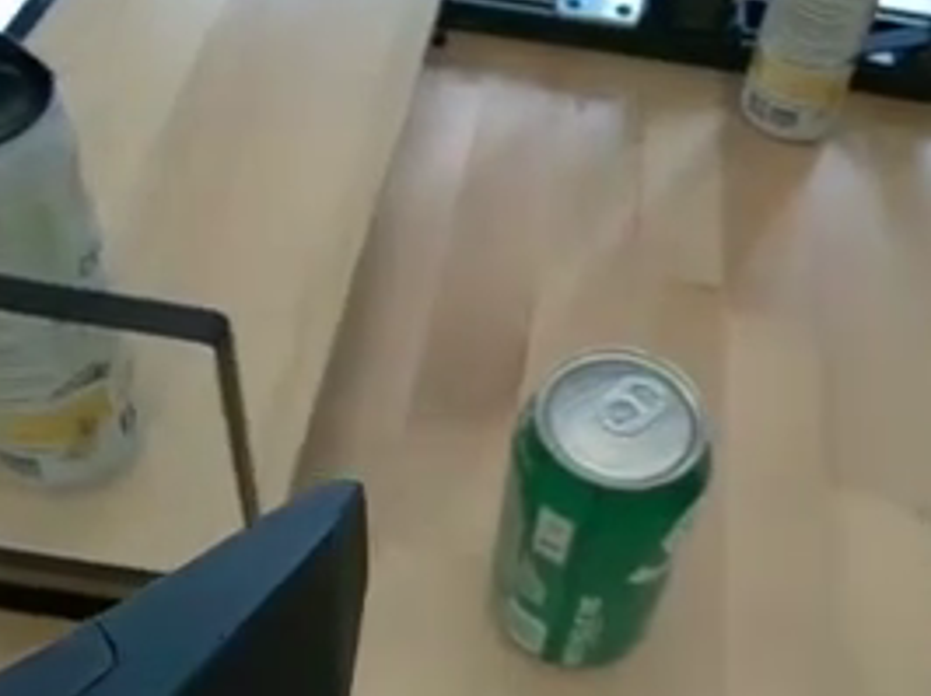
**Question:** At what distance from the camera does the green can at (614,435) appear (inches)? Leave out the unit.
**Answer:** 13.8

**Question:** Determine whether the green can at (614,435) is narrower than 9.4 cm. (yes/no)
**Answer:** Yes.

